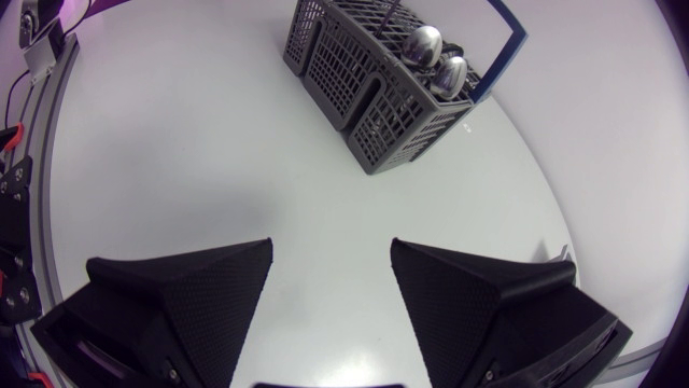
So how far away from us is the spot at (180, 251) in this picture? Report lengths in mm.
168mm.
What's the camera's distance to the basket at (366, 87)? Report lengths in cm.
The camera is 21.6cm from the basket at (366, 87).
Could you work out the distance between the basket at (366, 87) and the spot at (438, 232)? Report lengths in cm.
That's roughly 18.0cm.
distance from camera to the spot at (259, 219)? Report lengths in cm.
The camera is 20.5cm from the spot at (259, 219).
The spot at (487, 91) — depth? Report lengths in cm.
17.6cm.
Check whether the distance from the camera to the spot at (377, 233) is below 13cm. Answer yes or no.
No
